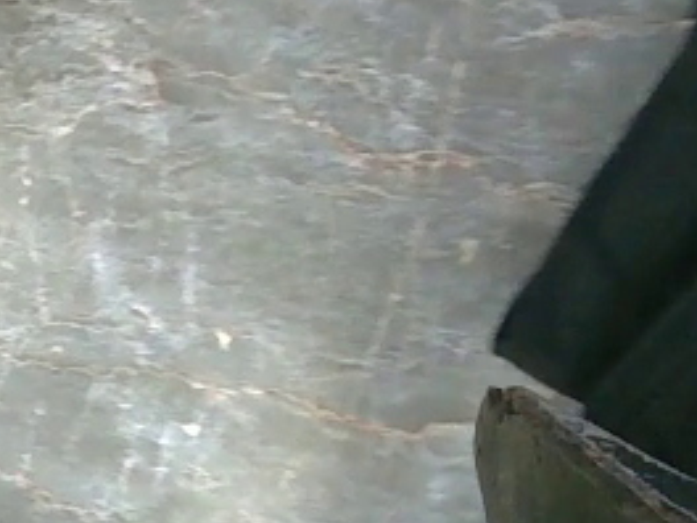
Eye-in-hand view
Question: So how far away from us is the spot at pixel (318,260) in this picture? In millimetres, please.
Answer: 256 mm

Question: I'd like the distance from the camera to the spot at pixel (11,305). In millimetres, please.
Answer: 262 mm

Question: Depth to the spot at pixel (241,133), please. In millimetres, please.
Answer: 248 mm

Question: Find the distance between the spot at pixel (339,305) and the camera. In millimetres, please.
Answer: 258 mm

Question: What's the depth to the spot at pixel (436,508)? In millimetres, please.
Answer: 270 mm

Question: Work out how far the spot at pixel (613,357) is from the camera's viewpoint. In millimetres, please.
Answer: 247 mm

